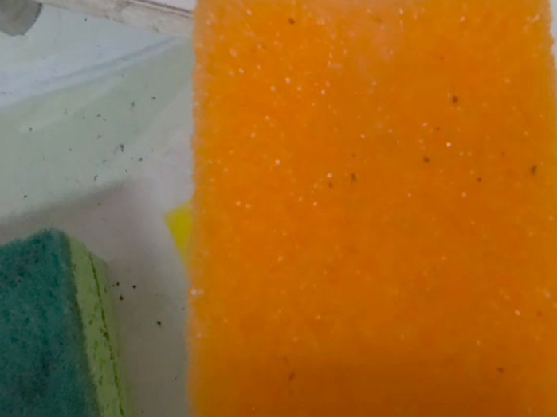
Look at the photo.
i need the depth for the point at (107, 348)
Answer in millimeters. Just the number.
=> 196
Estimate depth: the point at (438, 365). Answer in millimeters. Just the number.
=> 85
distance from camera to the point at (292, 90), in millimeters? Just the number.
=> 97
